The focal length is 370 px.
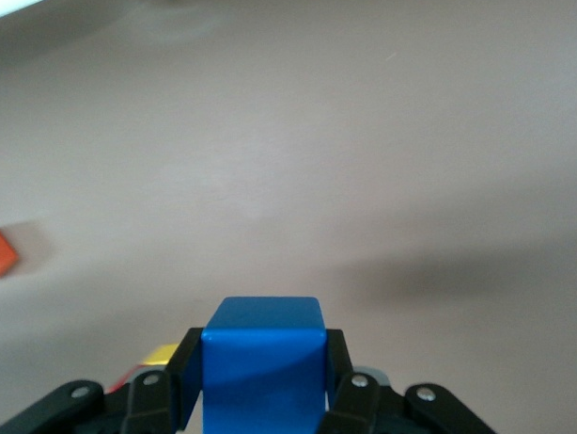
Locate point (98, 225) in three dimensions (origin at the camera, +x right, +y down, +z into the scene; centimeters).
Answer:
(-22.8, 1.0, 43.5)

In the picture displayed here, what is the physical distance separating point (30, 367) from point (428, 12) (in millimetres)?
632

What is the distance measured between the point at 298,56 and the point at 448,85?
0.150 metres

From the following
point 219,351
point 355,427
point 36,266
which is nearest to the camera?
point 355,427

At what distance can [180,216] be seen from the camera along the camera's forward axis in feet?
1.356

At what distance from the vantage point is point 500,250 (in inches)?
13.85

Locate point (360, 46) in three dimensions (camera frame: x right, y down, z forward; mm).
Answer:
(71, -168, 356)

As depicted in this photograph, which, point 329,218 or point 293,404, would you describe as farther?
point 329,218

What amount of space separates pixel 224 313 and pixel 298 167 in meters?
0.242

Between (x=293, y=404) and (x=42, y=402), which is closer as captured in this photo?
(x=42, y=402)

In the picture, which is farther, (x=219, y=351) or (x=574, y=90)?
(x=574, y=90)

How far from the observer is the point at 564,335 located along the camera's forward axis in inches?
13.73

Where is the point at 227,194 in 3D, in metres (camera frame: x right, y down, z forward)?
(-0.066, -0.025, 0.400)

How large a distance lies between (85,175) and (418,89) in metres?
0.384

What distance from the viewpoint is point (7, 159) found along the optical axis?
1.474ft

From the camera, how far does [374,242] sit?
0.375 meters

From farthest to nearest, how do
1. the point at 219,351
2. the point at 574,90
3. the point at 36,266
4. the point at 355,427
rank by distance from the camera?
1. the point at 36,266
2. the point at 574,90
3. the point at 219,351
4. the point at 355,427

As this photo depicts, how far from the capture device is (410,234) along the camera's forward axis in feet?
1.204

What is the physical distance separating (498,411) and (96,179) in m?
0.510

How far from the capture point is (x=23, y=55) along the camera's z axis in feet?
1.407

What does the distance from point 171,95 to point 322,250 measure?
23.7 centimetres

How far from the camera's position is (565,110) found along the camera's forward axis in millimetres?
328

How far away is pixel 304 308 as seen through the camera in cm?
16.6
